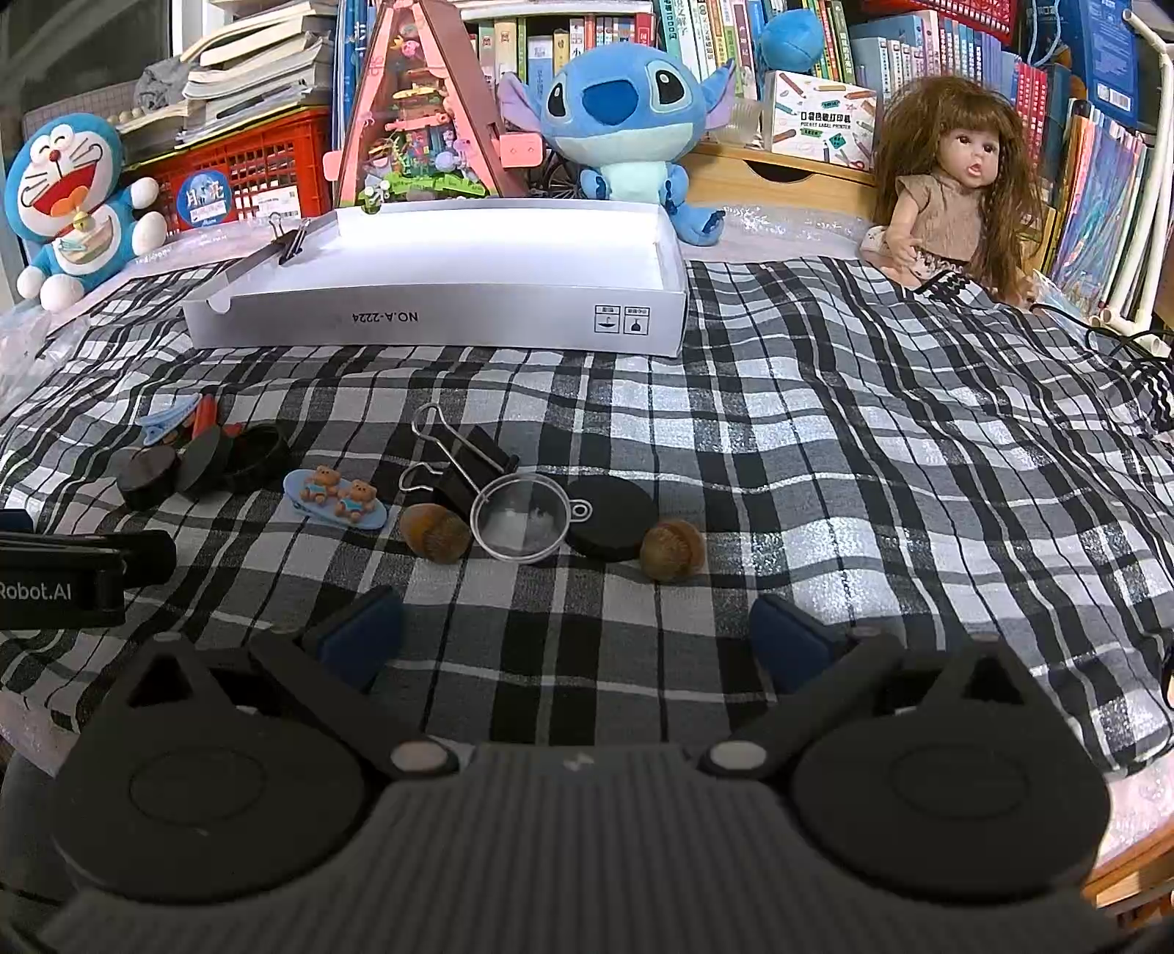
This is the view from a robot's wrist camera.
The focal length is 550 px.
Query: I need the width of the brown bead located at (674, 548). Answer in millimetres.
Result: roughly 20 millimetres
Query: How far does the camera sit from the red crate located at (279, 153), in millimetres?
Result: I'd estimate 484 millimetres.
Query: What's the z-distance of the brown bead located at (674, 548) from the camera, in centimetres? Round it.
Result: The depth is 16 centimetres.
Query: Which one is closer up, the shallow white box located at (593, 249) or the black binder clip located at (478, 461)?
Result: The black binder clip is closer.
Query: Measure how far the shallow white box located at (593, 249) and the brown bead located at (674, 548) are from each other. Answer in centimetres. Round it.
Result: Approximately 31 centimetres.
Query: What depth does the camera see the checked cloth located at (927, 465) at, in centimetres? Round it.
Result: I'd estimate 21 centimetres.
